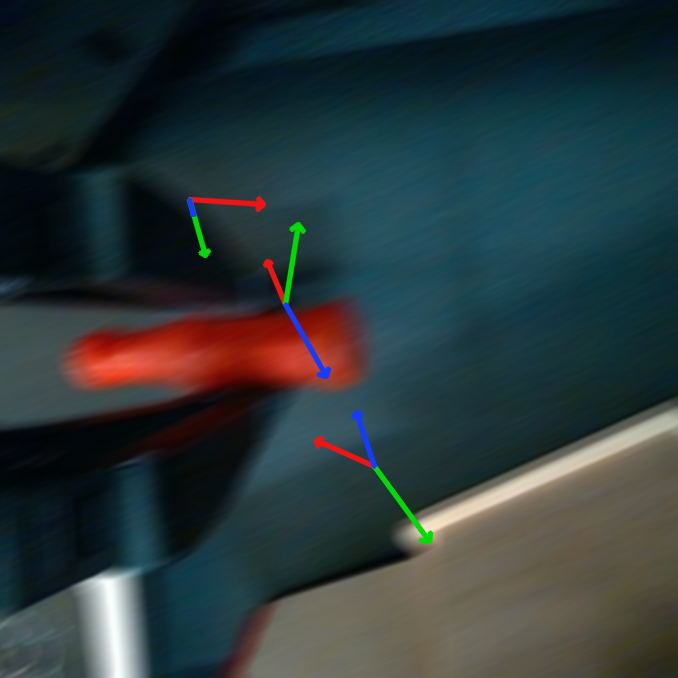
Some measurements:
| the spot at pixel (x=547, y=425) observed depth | 18.6 centimetres. |
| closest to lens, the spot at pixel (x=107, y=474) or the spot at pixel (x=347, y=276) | The spot at pixel (x=107, y=474). |
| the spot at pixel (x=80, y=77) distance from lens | 15.6 centimetres. |
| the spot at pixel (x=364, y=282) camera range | 18.2 centimetres. |
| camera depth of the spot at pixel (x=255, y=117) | 17.2 centimetres. |
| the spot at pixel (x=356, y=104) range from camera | 16.8 centimetres. |
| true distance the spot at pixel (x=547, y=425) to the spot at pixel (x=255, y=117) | 16.3 centimetres. |
